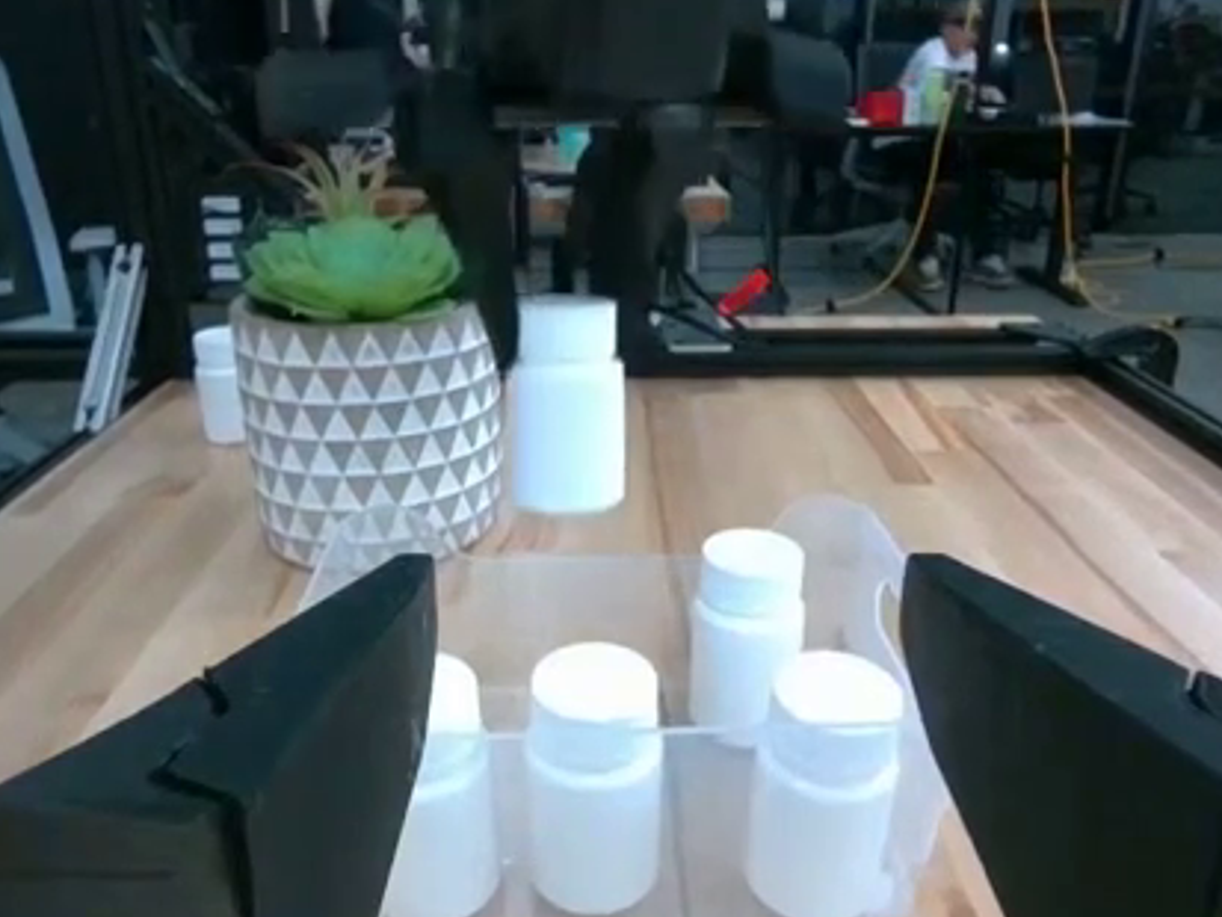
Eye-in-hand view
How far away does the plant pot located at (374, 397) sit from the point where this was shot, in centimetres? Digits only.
43.8
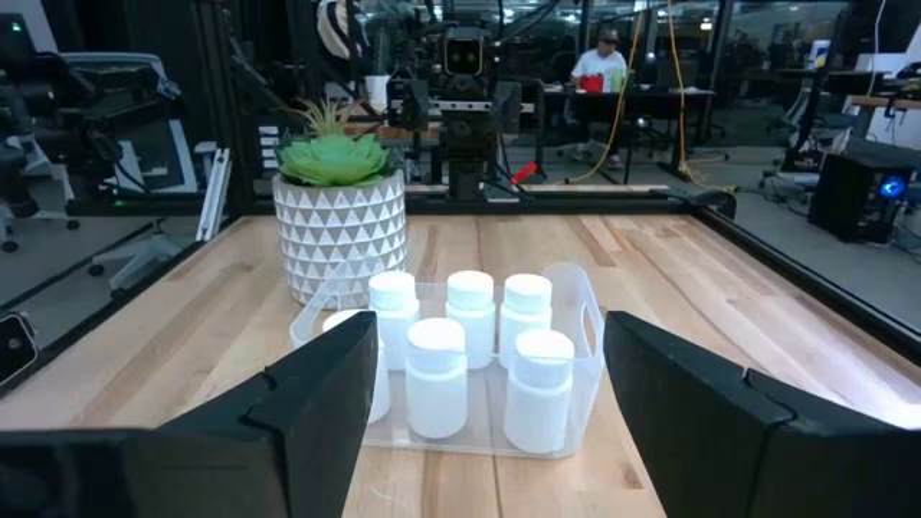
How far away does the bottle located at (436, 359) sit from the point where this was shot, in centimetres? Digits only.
25.9
